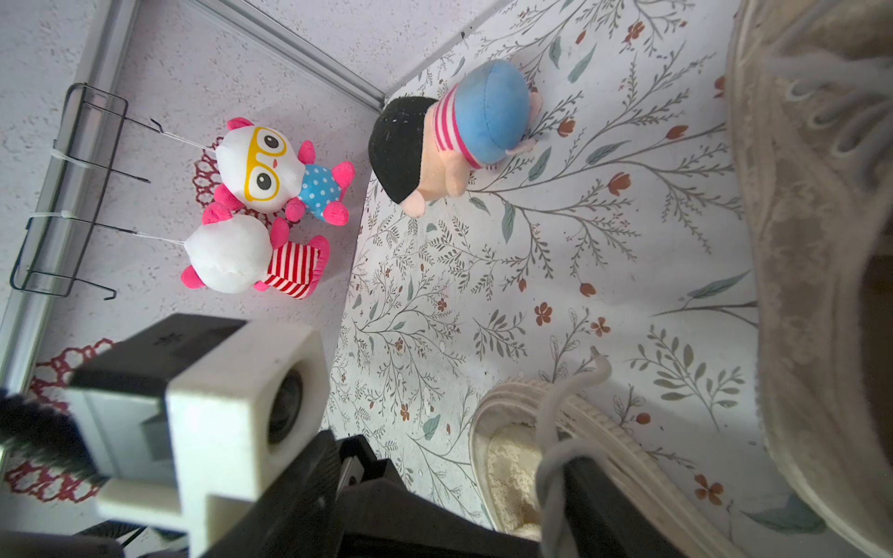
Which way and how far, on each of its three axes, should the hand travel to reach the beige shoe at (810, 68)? Move the gripper 0.147 m right, 0.101 m up and 0.085 m forward.
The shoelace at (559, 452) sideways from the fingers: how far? Just about 0.032 m right.
